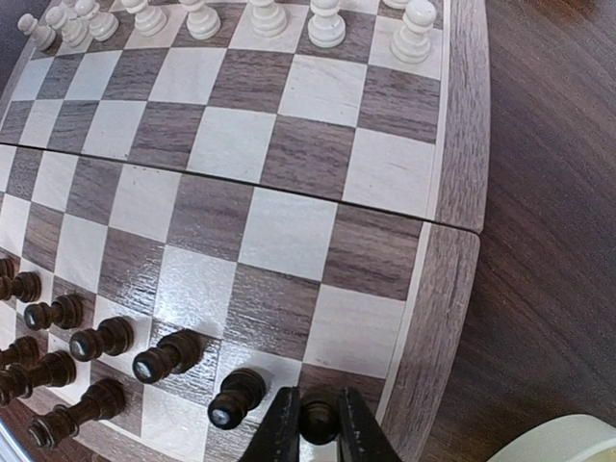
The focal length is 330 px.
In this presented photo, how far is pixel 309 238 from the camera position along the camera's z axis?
0.114m

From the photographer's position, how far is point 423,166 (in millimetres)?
114

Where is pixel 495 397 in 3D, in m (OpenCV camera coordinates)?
(0.087, 0.081, 0.125)

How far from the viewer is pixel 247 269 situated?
0.114 metres

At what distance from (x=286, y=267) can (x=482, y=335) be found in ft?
0.311

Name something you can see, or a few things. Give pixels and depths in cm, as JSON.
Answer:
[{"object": "board", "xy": [289, 231], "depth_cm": 11.5}, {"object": "tabletop", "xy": [549, 192], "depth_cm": 13.4}]

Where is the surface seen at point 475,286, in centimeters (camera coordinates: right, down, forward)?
(7.3, 2.6, 13.2)

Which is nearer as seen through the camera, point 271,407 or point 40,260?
point 271,407

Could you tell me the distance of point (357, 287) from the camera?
0.111 metres

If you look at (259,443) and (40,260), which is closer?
(259,443)

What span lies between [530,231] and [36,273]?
243 millimetres

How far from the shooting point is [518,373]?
126 mm

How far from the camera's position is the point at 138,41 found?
0.428ft

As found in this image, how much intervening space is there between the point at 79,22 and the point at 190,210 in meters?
0.141

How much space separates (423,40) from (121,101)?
0.135 meters

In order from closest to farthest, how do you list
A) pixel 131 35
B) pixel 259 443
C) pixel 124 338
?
pixel 259 443, pixel 124 338, pixel 131 35

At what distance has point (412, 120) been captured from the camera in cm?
11.6

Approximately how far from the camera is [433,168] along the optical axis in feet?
0.373
